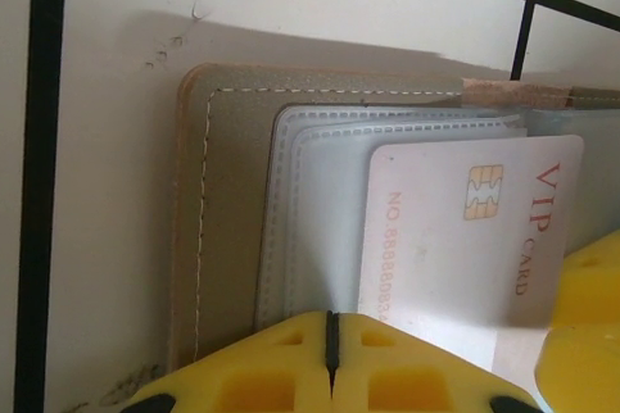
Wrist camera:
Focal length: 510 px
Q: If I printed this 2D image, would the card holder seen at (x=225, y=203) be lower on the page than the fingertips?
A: no
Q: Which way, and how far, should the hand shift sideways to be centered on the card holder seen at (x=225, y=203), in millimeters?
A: left by 17 millimeters
